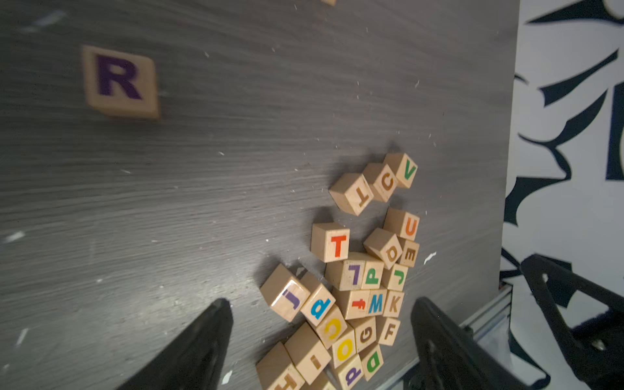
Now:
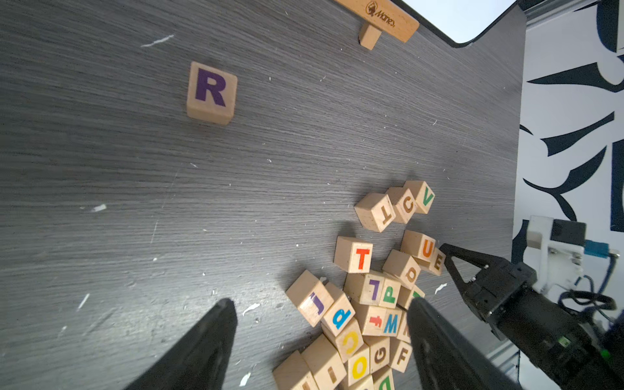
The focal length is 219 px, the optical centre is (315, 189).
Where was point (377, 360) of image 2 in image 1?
[363, 339]
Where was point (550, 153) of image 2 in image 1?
[546, 103]
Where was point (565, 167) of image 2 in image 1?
[562, 118]
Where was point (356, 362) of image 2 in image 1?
[340, 346]
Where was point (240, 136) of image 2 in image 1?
[180, 130]
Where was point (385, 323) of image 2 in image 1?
[369, 304]
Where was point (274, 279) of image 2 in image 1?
[245, 279]
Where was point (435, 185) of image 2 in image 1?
[420, 154]
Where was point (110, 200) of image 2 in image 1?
[27, 226]
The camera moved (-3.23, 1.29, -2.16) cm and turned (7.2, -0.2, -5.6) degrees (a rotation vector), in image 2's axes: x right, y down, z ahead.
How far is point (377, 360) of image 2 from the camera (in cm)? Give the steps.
In image 1: (363, 339)
Lens distortion: small, but non-square pixels can throw off triangulation
Depth ≈ 24.3 cm
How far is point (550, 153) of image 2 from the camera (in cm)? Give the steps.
In image 1: (546, 103)
Lens distortion: small
Without the rotation = (546, 103) rotated by (-7.2, 0.2, 5.6) degrees = (546, 155)
Parallax in x = 546 − 550 = -4 px, too small to triangulate
Depth ≈ 51.9 cm
